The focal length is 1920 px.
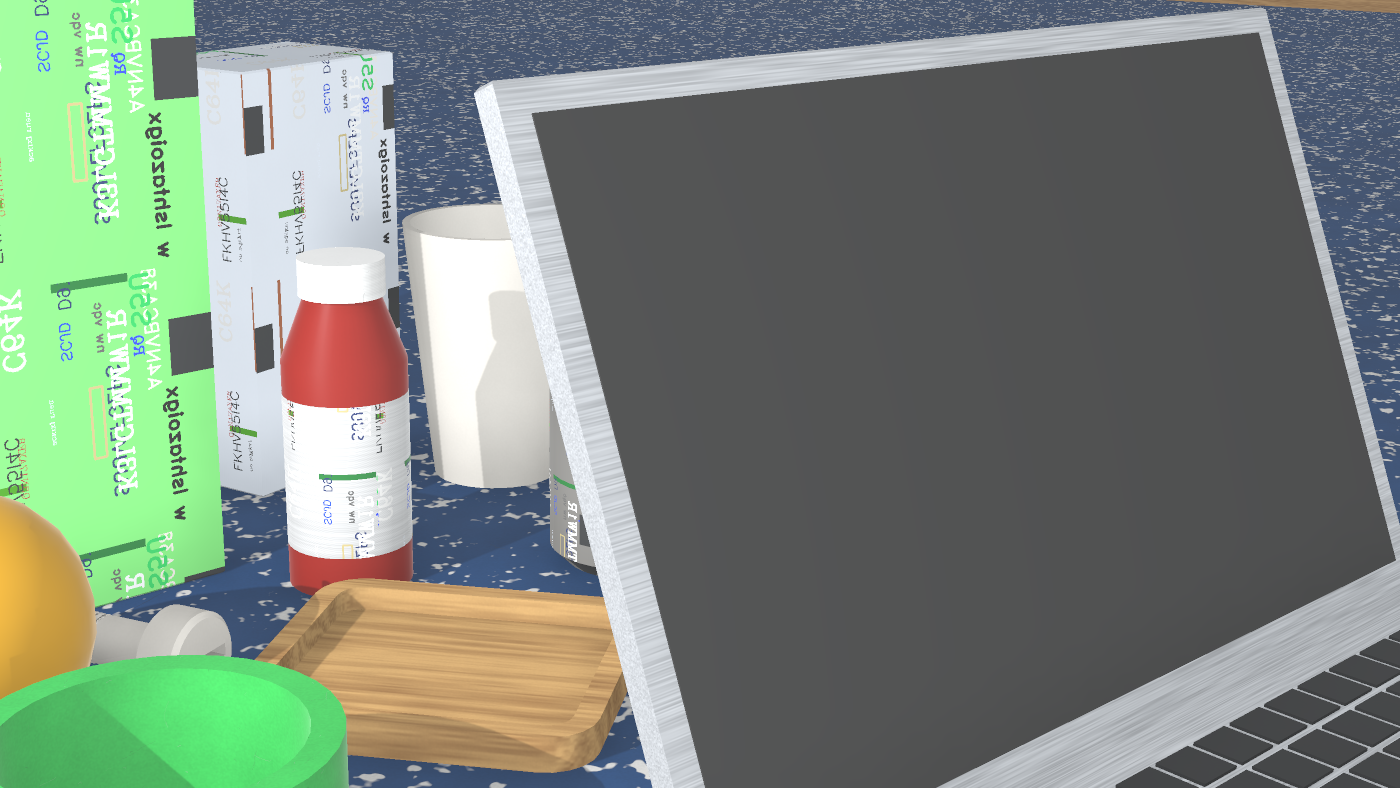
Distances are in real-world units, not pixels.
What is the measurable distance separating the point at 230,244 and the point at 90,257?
0.117m

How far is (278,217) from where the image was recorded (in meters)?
0.746

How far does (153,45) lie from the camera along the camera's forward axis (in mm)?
625

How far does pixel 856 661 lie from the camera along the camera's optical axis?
1.615ft

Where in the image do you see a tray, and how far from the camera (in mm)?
[461, 671], 607 mm

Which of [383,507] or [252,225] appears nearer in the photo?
[383,507]

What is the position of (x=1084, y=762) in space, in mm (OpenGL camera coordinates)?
(108, -103, -537)

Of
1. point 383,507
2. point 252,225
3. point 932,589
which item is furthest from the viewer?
point 252,225

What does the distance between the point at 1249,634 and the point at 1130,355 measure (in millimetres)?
98

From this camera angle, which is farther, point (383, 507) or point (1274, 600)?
point (383, 507)

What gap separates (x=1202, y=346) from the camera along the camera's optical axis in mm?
614

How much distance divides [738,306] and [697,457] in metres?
0.043

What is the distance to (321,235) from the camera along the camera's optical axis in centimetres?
76.9

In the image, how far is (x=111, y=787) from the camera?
0.503m

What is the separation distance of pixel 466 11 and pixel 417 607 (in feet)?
6.917

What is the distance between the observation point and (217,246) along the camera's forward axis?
2.443 ft

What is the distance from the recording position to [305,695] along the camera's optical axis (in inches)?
19.16

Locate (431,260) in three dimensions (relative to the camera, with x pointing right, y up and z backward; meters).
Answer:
(-0.105, 0.052, -0.751)
